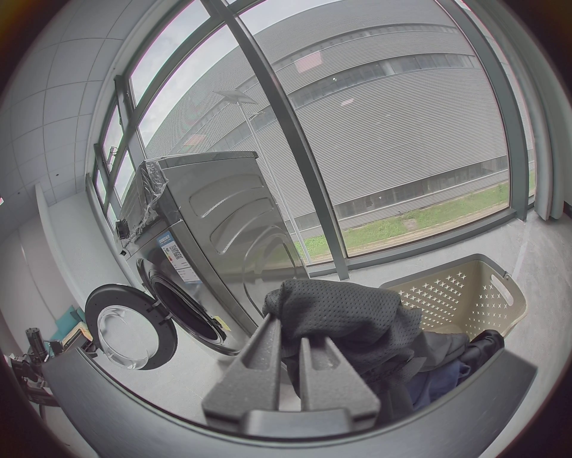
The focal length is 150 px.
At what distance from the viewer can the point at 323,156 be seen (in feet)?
2.70

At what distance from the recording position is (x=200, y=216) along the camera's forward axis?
0.899 ft

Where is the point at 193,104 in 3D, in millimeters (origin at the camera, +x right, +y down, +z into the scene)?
(-665, -891, 814)

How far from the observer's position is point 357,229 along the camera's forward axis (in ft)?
3.10

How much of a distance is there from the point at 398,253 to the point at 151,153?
2.26 metres

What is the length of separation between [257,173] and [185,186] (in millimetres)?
294

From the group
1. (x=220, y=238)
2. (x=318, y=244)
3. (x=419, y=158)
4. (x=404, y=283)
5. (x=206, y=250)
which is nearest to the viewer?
(x=206, y=250)

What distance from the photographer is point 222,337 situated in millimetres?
386

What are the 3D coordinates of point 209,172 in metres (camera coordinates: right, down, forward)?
(-0.174, -0.129, 0.317)

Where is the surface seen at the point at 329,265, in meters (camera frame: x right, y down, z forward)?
(0.310, 0.258, 1.061)

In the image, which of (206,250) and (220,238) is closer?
(206,250)

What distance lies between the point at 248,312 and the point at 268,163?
815mm

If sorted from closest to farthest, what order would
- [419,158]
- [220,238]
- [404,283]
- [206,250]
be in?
[206,250], [220,238], [404,283], [419,158]

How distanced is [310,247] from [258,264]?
2.411ft

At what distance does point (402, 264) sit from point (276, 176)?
954mm

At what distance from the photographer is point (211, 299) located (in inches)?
10.54

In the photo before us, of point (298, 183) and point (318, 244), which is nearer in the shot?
point (298, 183)

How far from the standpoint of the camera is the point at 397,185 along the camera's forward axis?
0.76m

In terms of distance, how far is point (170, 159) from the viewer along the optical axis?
0.23 metres

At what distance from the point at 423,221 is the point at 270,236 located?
0.97 meters

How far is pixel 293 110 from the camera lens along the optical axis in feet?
2.43

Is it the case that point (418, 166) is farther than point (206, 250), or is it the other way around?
point (418, 166)

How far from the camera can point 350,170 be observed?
810 mm
